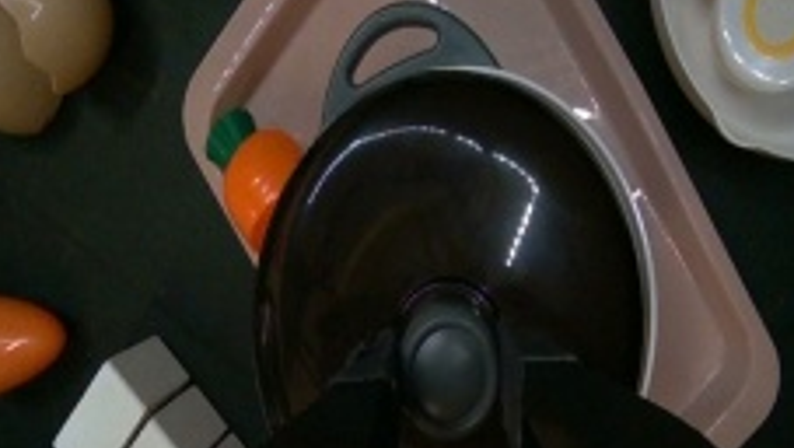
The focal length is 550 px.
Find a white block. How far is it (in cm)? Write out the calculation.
Position in the image: (141, 379)
Edges: (90, 385), (138, 426)
Size in pixels = √((138 − 90)² + (426 − 385)²) = 63 px
True size ≈ 2.4 cm
Depth = focal length × true size / size in pixels = 550 × 2.4 / 63 = 21.0 cm
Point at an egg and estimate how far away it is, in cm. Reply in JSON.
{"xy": [61, 5], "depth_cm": 21.7}
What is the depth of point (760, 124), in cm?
19.2
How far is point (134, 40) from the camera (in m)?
0.245
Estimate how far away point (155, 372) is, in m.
0.235
